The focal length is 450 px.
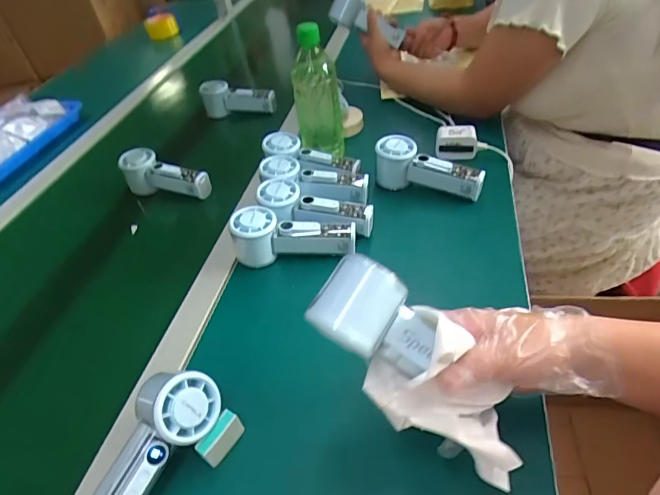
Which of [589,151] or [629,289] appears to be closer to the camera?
[589,151]

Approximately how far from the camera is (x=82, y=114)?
99.0cm

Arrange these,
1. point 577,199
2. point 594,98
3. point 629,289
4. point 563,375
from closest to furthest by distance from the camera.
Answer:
point 563,375, point 594,98, point 577,199, point 629,289

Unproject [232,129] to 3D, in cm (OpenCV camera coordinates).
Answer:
(-21.3, -25.9, 97.4)

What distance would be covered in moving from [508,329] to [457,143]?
0.401 meters

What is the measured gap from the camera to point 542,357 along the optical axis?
0.311 m

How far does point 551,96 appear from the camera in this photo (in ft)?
2.228

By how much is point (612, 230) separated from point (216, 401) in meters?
0.747

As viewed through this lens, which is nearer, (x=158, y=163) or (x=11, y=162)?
(x=158, y=163)

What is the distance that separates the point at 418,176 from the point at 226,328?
332 millimetres

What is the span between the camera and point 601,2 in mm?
551

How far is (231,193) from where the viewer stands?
1.137 meters

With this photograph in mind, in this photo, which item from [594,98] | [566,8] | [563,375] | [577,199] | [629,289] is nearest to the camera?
[563,375]

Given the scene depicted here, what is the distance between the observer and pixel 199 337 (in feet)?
1.907

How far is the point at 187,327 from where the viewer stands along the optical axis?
1.899 ft

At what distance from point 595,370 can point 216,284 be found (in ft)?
1.404

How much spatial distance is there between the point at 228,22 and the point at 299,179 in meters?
1.104

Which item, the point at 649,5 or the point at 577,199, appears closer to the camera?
the point at 649,5

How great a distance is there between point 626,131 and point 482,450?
24.23 inches

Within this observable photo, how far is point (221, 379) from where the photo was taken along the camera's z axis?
58.5 centimetres

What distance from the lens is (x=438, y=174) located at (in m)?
0.604

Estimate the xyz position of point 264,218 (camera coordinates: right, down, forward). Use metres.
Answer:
(-0.079, -0.035, 0.537)

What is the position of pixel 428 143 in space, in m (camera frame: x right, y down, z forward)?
(0.182, -0.192, 0.820)
